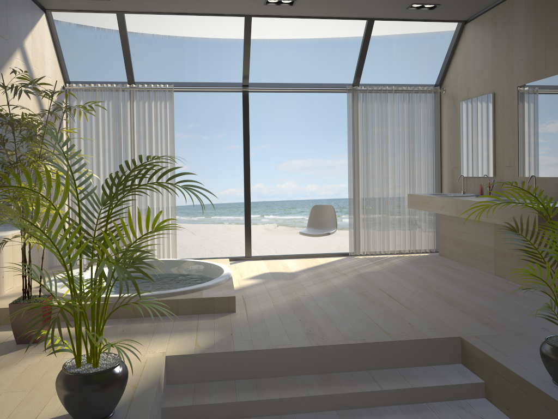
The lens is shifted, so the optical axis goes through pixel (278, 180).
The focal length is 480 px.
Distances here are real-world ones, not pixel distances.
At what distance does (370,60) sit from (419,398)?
14409 mm

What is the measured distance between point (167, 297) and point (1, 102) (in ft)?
6.71

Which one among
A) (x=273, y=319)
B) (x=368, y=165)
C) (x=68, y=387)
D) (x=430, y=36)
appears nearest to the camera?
(x=68, y=387)

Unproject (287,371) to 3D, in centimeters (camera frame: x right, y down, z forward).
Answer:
(5, 115, 291)

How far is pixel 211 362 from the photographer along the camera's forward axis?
9.34ft

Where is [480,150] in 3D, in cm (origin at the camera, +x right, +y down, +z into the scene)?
(218, -32, 523)

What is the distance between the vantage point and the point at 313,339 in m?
3.05

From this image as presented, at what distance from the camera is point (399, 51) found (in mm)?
15832

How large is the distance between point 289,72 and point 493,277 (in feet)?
40.9

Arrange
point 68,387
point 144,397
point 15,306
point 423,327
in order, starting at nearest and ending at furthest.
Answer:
point 68,387, point 144,397, point 15,306, point 423,327

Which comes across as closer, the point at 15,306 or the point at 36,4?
the point at 15,306

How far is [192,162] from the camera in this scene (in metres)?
15.8

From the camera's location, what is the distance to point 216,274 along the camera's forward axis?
4.74 meters

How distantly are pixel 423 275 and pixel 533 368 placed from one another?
2.30m

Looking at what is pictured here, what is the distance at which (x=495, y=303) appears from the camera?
3.80 meters

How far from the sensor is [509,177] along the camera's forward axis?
15.6ft

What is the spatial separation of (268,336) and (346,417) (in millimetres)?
733

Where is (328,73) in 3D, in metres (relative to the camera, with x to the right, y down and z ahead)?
(1.67, -3.56, 16.12)

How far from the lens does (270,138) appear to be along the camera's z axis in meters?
16.2

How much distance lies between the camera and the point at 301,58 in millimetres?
16160

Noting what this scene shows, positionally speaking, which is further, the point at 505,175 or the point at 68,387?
the point at 505,175

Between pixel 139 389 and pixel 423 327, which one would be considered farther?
pixel 423 327

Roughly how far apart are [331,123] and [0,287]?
1328 cm
